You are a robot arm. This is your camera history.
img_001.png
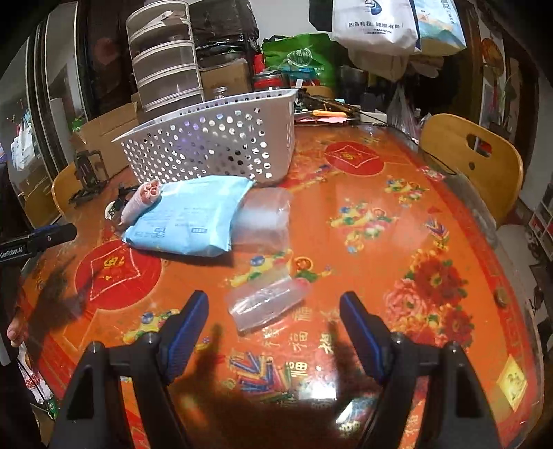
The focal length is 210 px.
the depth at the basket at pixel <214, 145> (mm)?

approximately 246mm

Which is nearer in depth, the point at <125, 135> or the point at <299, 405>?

the point at <299, 405>

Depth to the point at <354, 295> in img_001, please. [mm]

approximately 108mm

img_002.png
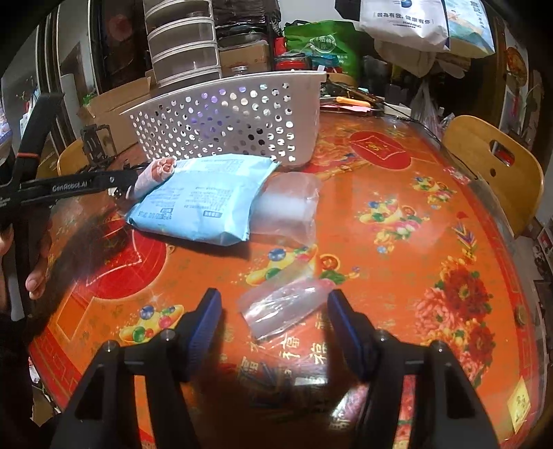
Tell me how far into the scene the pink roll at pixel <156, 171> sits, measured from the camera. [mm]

approximately 185mm

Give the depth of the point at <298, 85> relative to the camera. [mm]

approximately 169mm

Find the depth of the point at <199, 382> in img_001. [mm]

approximately 117mm

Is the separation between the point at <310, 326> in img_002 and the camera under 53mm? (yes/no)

no

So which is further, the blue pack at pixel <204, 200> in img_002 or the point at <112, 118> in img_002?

the point at <112, 118> in img_002

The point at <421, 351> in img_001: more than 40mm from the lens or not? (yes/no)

yes

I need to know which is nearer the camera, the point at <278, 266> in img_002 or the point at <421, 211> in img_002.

the point at <278, 266> in img_002

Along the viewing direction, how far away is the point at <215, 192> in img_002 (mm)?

approximately 167mm

